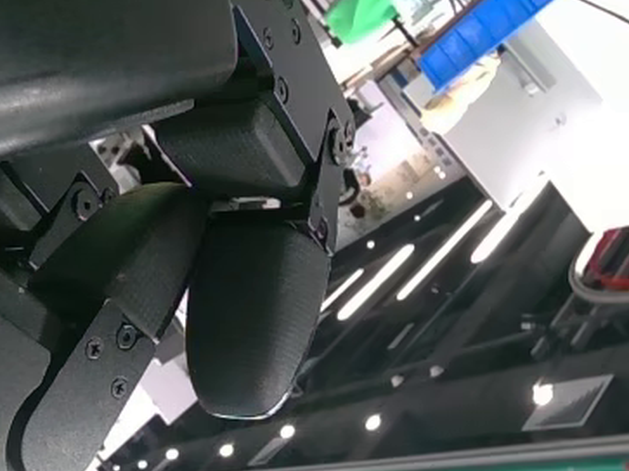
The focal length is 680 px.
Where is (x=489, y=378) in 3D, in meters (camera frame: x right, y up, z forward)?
(1.237, -1.020, 4.928)

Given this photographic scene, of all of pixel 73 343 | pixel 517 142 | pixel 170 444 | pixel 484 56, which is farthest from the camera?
pixel 170 444

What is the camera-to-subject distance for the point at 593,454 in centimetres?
361.3

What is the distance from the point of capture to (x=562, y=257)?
555.7cm

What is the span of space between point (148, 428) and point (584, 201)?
521.0 centimetres

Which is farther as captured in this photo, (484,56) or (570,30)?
(570,30)

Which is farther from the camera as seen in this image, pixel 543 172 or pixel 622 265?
pixel 622 265

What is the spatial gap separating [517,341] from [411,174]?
2295 millimetres

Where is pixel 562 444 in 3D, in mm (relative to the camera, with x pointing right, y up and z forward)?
(1353, -1147, 3800)

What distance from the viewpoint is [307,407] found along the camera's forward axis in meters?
6.010

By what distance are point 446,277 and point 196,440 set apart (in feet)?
9.247

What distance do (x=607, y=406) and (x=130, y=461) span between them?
4.401 m

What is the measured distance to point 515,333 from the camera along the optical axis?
498.6 cm

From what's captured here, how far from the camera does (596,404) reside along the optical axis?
4035 millimetres

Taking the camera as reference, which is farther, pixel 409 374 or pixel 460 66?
pixel 409 374

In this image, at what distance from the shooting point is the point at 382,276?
21.848 ft

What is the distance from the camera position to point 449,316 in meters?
5.854

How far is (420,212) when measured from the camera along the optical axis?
22.631 ft

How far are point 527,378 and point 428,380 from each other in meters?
0.804

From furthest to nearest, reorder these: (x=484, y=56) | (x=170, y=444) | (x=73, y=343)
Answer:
(x=170, y=444) > (x=484, y=56) > (x=73, y=343)

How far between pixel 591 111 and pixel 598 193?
759 millimetres

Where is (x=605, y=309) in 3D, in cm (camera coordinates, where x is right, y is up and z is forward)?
(193.2, -49.6, 469.4)

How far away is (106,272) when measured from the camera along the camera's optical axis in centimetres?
11.1
